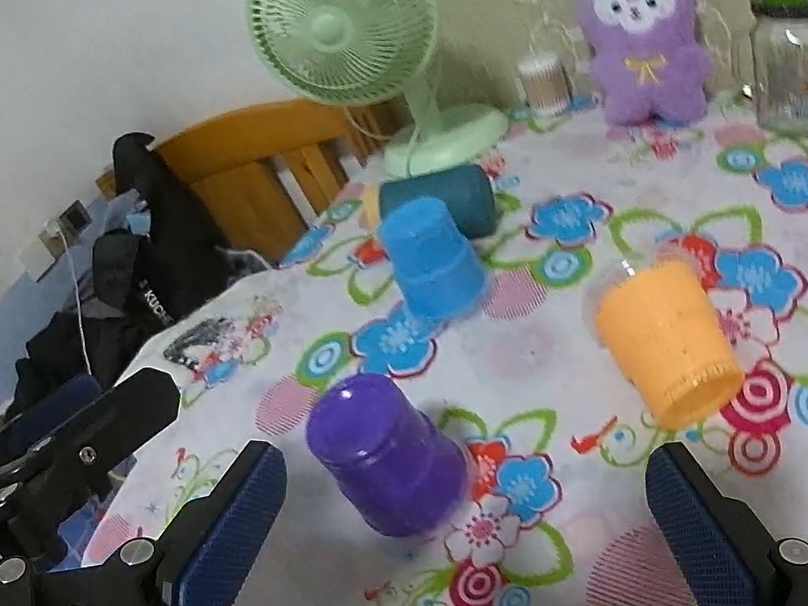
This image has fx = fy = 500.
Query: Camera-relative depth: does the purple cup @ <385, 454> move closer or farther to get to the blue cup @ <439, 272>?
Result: farther
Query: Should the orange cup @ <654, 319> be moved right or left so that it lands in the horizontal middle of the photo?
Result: left
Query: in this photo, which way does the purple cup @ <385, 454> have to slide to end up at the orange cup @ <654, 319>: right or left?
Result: right
